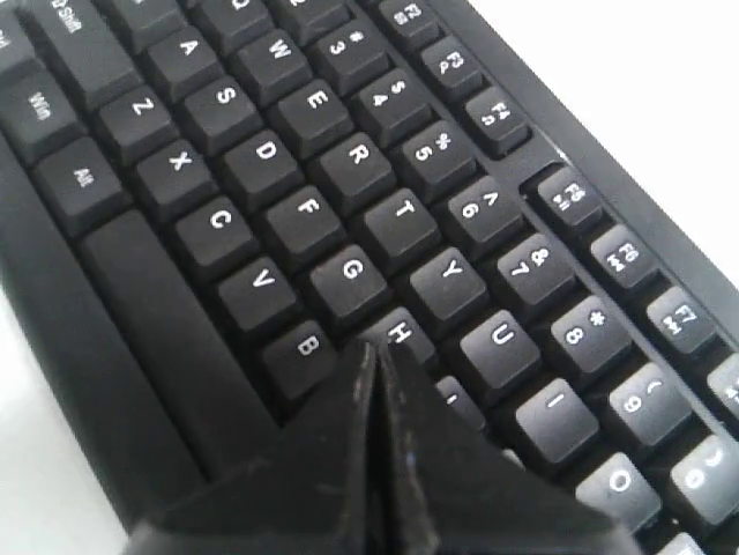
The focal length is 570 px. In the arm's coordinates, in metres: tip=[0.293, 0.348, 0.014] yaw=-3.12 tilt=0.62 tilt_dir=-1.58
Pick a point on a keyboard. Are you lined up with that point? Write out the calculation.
Keyboard: at (247, 185)
Where the gripper would land if lowered vertically: (374, 413)
Error right in the picture ≈ -0.032 m
Error up in the picture ≈ 0.054 m
Picture right, in the arm's axes = (cos(yaw), sin(yaw)) = (cos(-3.12), sin(-3.12)) = (-1.000, -0.022)
Picture up, in the arm's axes = (-sin(yaw), cos(yaw)) = (0.022, -1.000)
Move = error right × picture right + error up × picture up = -0.032 × (-1.000, -0.022) + 0.054 × (0.022, -1.000) = (0.033, -0.053) m
New position = tip + move = (0.293, 0.348) + (0.033, -0.053) = (0.326, 0.295) m
Length of the move = √(0.033² + (-0.053)²) = 0.062 m
Lined up (within 0.02 m)? 0.062 ≥ 0.02, so no
